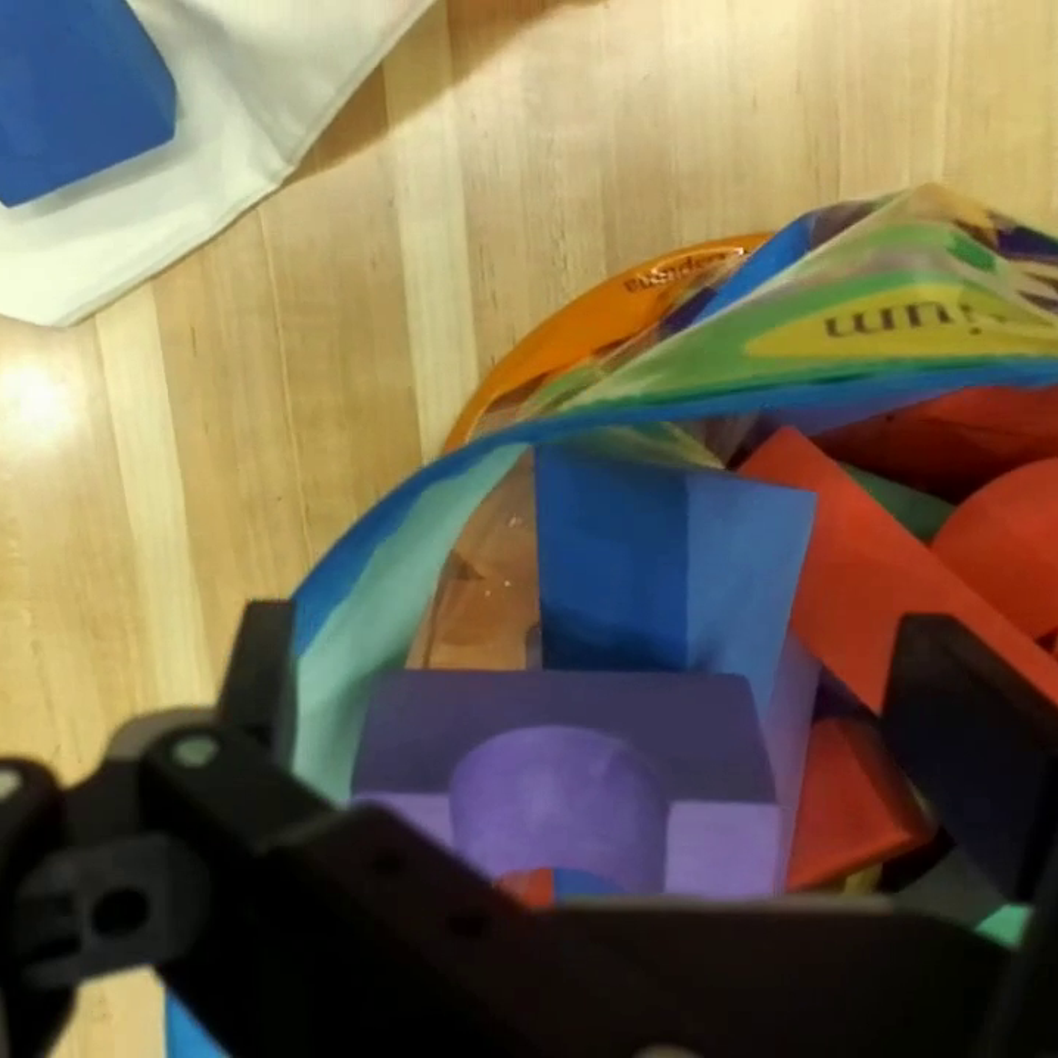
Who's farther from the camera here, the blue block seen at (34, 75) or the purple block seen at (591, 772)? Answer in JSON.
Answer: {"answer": "blue block"}
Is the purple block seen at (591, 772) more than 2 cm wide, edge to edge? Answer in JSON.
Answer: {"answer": true}
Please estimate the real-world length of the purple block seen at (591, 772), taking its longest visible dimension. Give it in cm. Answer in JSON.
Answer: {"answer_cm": 7.6}
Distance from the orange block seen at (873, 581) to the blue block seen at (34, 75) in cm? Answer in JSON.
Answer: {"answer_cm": 31.8}
